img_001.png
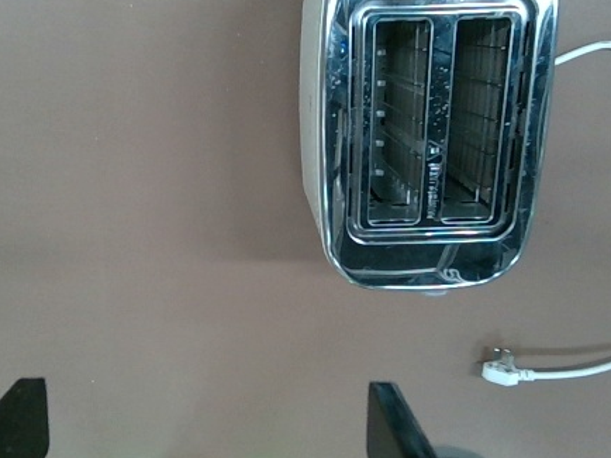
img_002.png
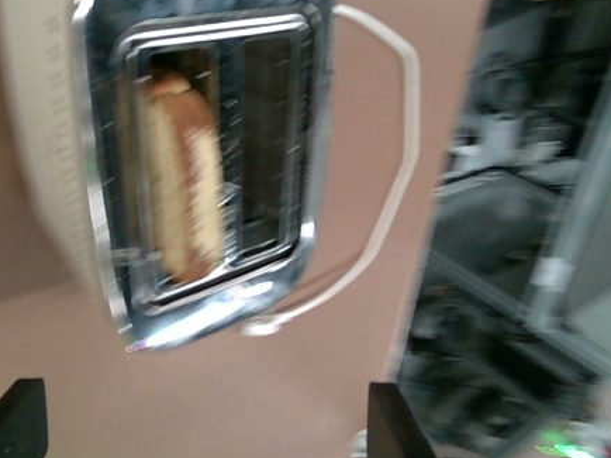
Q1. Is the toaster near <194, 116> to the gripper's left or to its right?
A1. left

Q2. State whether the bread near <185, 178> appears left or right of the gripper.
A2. left

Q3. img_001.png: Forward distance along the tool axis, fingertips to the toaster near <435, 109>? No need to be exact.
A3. 21 cm

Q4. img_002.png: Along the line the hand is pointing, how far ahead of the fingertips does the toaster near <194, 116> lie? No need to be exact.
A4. 10 cm

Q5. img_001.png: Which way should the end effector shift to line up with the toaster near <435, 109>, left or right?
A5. right

